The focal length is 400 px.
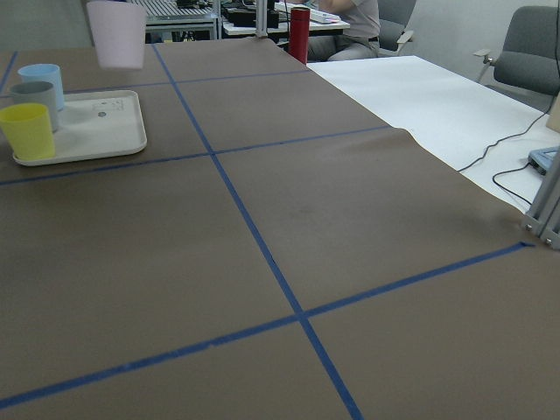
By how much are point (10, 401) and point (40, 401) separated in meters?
0.026

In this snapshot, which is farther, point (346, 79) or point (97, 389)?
point (346, 79)

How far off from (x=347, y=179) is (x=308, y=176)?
0.222 feet

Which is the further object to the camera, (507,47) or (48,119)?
(507,47)

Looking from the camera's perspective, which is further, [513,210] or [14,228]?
[513,210]

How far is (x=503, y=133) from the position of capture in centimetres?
112.5

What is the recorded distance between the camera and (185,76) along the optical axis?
1097 mm

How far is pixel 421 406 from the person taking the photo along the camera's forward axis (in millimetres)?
372

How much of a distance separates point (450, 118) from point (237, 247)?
91.8 cm

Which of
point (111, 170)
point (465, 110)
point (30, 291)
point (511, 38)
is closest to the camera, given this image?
point (30, 291)

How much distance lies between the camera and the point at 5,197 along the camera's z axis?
0.612 m

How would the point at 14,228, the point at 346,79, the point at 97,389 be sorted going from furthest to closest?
the point at 346,79, the point at 14,228, the point at 97,389

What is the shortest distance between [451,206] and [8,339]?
60.9cm

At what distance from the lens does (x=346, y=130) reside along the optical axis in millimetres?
855

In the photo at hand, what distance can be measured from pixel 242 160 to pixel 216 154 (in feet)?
0.176

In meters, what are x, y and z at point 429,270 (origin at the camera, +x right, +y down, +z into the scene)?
(0.190, 0.080, 0.520)

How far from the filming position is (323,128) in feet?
2.831

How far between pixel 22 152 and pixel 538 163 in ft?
3.509

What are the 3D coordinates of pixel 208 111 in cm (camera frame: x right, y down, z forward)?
(-16.2, -21.8, 90.9)

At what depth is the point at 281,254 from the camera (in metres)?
0.534

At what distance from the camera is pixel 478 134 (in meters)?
1.113

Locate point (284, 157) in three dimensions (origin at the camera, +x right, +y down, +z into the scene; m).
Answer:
(0.007, -0.094, 0.748)

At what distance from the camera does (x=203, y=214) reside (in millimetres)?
596
